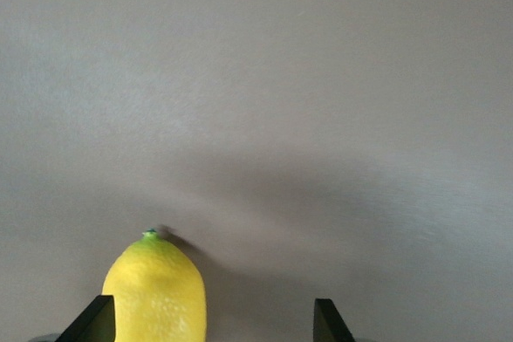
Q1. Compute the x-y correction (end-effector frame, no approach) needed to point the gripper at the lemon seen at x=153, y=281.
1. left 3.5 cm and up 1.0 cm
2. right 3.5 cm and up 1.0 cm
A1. 1. left 3.5 cm and up 1.0 cm

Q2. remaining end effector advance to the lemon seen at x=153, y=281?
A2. 1.8 cm.

